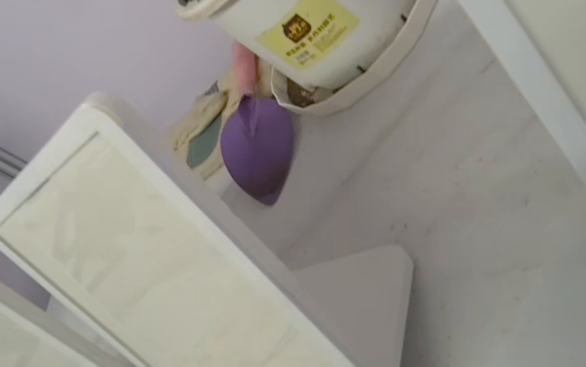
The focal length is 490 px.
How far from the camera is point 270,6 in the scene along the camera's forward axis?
360 mm

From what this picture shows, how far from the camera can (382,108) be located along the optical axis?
39.3 centimetres

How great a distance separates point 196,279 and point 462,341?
0.461ft

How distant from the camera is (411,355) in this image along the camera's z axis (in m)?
0.284

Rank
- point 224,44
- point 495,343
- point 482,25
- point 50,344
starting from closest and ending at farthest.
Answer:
point 482,25
point 495,343
point 50,344
point 224,44

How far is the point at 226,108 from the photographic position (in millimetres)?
567

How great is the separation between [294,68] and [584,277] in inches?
9.72

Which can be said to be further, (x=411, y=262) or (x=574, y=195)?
(x=411, y=262)

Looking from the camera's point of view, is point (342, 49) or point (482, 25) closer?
point (482, 25)

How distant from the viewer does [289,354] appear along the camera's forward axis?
0.777 feet

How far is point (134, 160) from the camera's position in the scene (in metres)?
0.177

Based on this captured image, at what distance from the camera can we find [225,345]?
247 mm

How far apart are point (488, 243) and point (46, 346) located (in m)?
0.269

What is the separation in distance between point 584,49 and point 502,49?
2.2 centimetres

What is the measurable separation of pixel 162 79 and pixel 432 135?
0.429 meters

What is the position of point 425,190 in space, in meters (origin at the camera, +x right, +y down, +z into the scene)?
(0.077, 0.004, 0.330)

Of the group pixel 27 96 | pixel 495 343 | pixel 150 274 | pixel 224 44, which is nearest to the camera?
pixel 150 274

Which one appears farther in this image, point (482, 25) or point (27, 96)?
point (27, 96)

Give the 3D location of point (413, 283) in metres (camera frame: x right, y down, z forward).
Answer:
(0.065, 0.054, 0.305)

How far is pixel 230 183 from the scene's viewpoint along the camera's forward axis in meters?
0.506

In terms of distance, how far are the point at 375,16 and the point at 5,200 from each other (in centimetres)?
28.9

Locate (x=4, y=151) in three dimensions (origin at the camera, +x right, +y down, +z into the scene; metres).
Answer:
(-0.533, -0.056, 0.816)

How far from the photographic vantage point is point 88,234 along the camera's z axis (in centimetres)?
21.6
